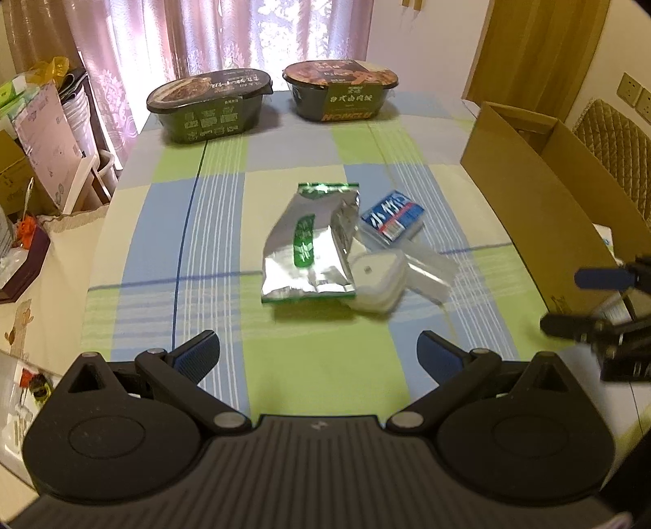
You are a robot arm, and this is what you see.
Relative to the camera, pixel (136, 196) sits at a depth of 38.5 cm.
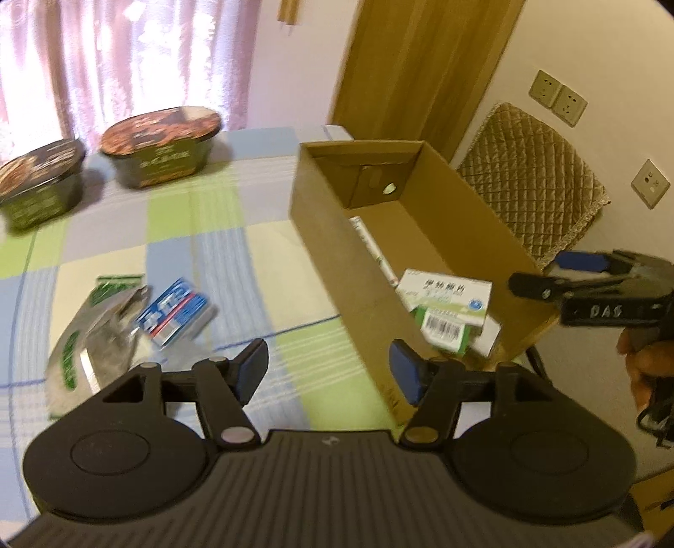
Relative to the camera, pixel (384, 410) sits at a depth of 33.3 cm.
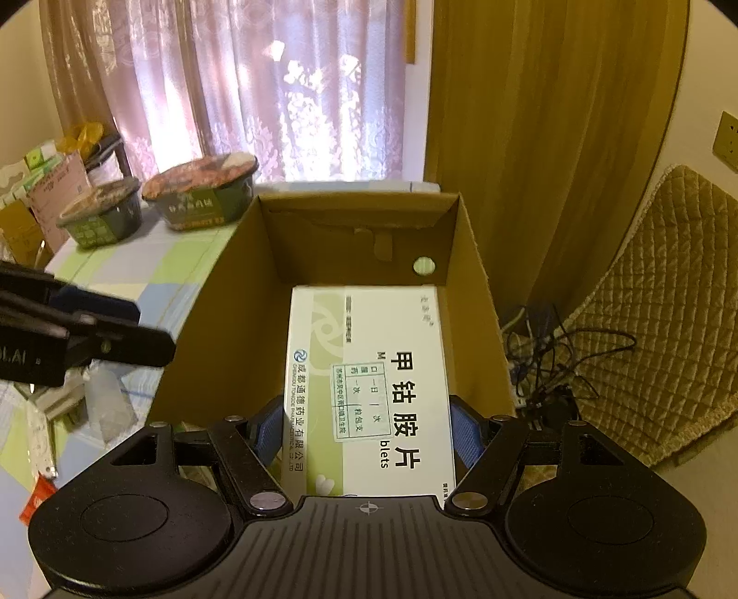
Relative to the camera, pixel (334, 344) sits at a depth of 12.6 cm.
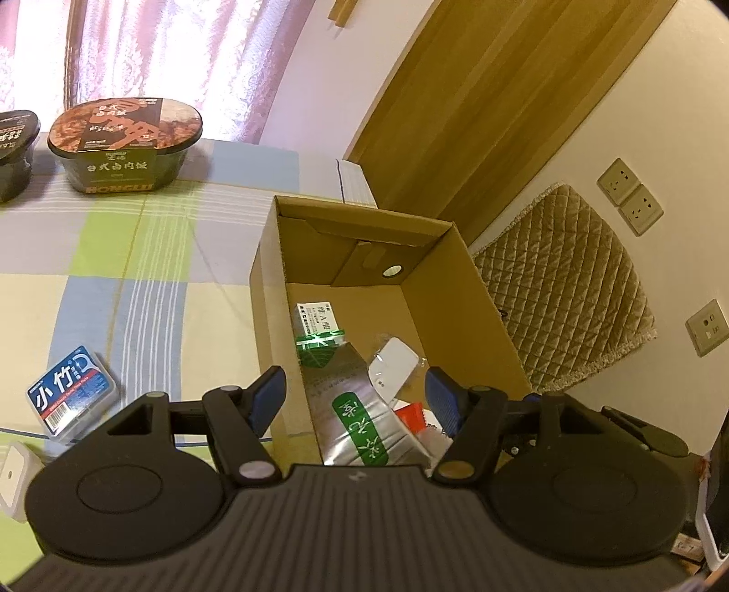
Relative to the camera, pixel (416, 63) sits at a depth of 46.9 cm.
